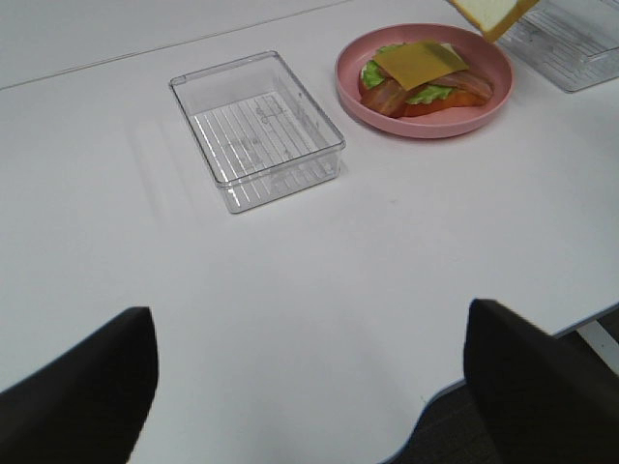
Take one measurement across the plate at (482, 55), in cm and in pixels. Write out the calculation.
True size ≈ 20.2 cm
Opposite edges: (337, 81), (513, 81)
Apparent size = 513 - 337 = 176 px
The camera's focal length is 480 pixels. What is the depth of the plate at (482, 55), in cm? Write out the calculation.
Distance from the camera = focal length · true size / apparent size = 480 · 20.2 / 176 = 55.1 cm
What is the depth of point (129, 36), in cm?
70.3
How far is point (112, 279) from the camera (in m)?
0.423
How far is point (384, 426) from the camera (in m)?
0.334
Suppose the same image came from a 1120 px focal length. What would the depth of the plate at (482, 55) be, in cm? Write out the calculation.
Distance from the camera = focal length · true size / apparent size = 1120 · 20.2 / 176 = 128.5 cm
